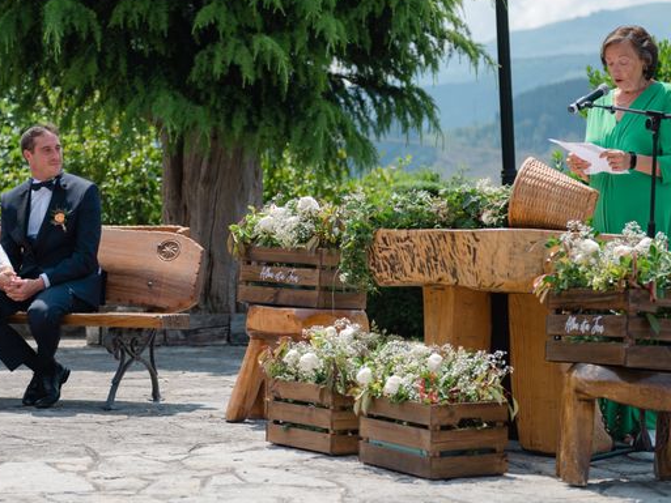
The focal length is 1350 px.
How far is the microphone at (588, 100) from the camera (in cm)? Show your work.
Edges: (569, 112), (609, 87)
Physical size parallel to the image plane ≈ 24.9 cm
Size in pixels = √((609 − 569)² + (112 − 87)²) = 47 px
Distance from the camera = focal length × physical size ÷ size in pixels = 1350 × 24.9 ÷ 47 = 715.2 cm
